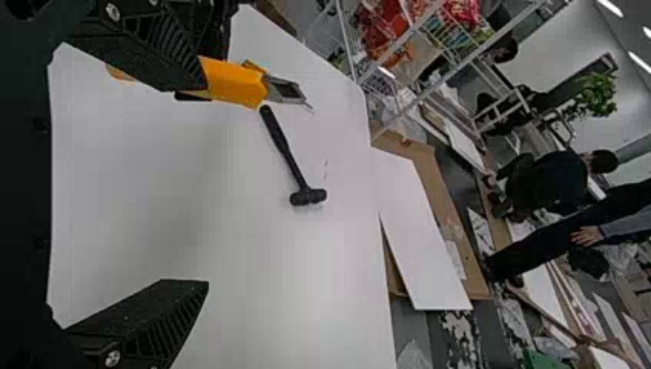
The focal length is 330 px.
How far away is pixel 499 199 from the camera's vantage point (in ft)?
11.261

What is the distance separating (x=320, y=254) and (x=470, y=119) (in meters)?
4.483

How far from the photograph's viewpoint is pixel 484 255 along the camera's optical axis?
8.695ft

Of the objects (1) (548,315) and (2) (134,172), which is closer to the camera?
(2) (134,172)

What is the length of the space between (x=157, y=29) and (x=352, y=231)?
512 mm

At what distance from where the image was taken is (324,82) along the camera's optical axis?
0.844 metres

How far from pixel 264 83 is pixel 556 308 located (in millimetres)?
3701

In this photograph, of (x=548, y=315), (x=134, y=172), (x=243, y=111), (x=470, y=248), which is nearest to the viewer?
(x=134, y=172)

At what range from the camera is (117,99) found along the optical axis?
44.2cm

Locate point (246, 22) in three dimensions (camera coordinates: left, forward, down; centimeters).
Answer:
(19.3, 75.9, -36.7)

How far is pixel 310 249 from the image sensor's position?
20.61 inches

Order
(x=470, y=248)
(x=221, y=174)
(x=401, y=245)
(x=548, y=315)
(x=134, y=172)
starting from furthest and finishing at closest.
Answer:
1. (x=548, y=315)
2. (x=470, y=248)
3. (x=401, y=245)
4. (x=221, y=174)
5. (x=134, y=172)

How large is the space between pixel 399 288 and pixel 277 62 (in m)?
1.369

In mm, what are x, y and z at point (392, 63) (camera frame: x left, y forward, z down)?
(-252, 1361, -487)

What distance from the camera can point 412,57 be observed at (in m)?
1.404

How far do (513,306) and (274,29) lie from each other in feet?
8.696

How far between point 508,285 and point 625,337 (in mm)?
2557

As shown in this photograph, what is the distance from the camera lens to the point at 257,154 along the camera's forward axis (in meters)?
0.558

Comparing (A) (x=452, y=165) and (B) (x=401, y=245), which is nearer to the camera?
(B) (x=401, y=245)

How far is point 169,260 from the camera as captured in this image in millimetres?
377

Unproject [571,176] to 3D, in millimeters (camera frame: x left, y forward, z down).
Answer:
(-2095, 2873, -60)

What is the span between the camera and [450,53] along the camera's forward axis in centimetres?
115.3
